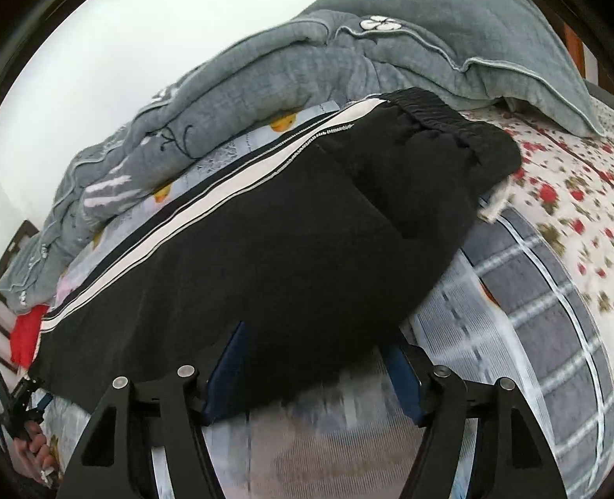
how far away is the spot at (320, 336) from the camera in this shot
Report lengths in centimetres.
10.7

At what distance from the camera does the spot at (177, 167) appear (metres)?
0.351

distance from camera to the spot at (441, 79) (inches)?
9.0

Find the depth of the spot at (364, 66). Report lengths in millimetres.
260

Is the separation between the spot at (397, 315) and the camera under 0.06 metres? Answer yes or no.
no

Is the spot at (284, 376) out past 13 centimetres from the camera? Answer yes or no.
no

